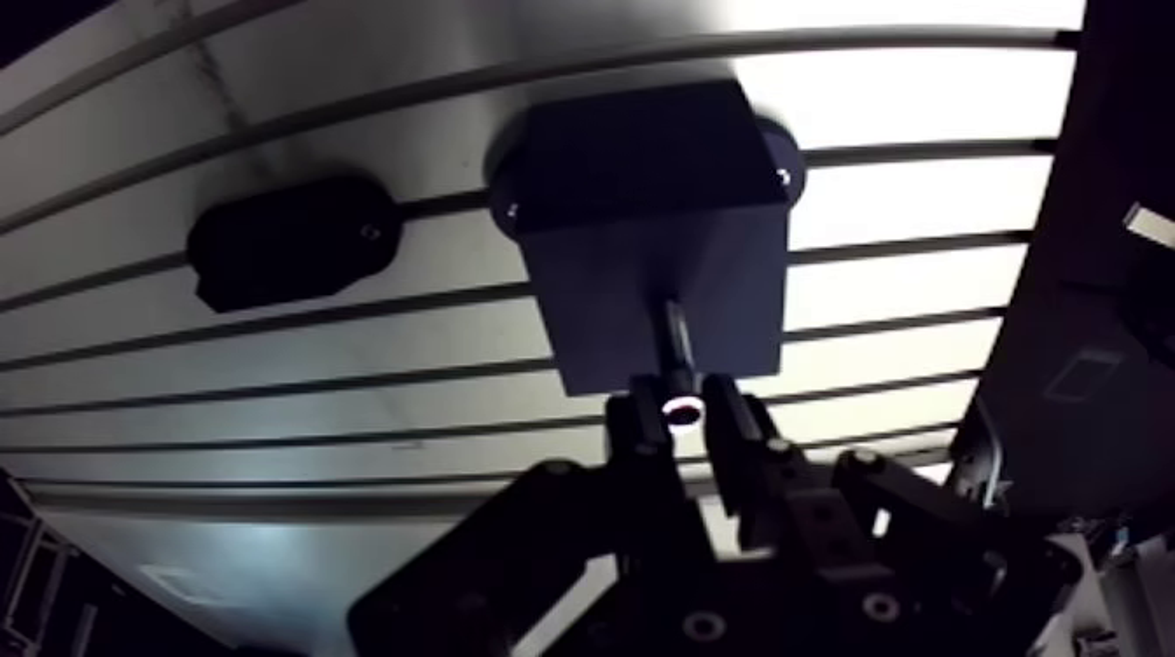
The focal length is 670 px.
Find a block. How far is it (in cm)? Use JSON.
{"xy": [639, 191], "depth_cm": 18.0}
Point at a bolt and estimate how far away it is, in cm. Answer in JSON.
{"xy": [677, 336], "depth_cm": 18.5}
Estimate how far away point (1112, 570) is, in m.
2.726
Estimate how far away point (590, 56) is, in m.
0.219
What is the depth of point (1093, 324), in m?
1.619
